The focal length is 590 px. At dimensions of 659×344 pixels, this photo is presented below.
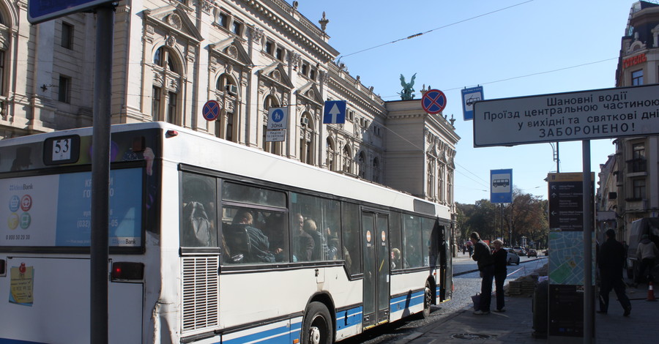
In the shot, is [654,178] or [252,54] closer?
[252,54]

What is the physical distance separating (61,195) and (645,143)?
53.2 m

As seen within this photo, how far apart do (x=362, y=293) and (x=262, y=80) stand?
29.7 metres

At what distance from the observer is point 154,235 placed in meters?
5.41

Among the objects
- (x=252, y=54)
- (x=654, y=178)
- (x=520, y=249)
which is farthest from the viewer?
(x=520, y=249)

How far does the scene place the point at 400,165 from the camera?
72.8m

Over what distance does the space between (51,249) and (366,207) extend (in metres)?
5.50

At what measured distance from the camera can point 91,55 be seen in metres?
26.9

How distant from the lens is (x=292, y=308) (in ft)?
24.8

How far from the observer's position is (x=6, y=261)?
642 centimetres

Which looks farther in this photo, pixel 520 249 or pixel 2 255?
pixel 520 249

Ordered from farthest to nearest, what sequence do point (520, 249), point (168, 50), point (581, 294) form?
point (520, 249), point (168, 50), point (581, 294)

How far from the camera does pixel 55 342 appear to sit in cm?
585

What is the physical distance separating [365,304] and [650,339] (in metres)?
4.85

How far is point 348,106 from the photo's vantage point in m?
59.0

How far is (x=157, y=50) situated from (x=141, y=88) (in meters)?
2.78

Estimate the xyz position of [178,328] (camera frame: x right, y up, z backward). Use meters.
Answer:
(-1.40, -1.45, -5.45)

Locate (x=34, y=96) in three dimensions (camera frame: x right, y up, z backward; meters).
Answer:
(-12.08, 3.07, -24.09)

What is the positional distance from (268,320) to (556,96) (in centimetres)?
408

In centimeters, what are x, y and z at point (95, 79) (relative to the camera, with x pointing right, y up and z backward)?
(-172, 68, -432)

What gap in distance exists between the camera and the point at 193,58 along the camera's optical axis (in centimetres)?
3144

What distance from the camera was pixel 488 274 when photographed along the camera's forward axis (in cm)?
1350

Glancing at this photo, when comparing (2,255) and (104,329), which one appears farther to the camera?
(2,255)
